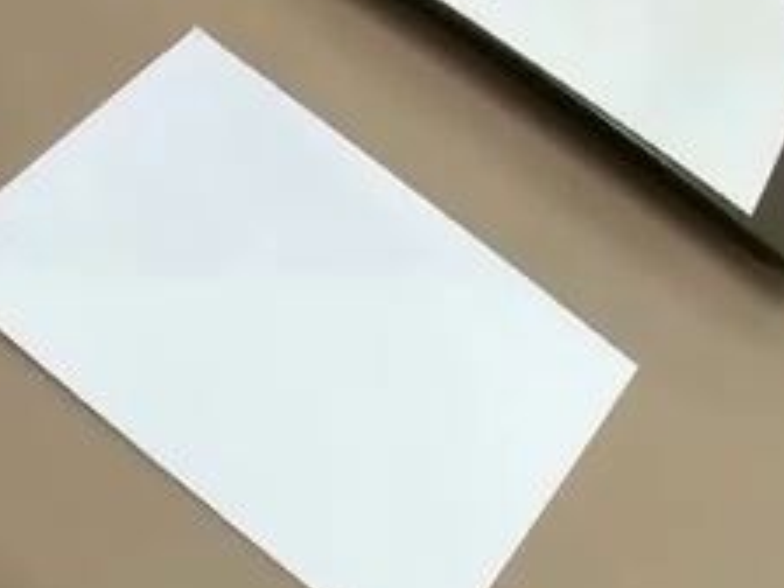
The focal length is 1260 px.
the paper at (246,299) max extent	29.3 cm.
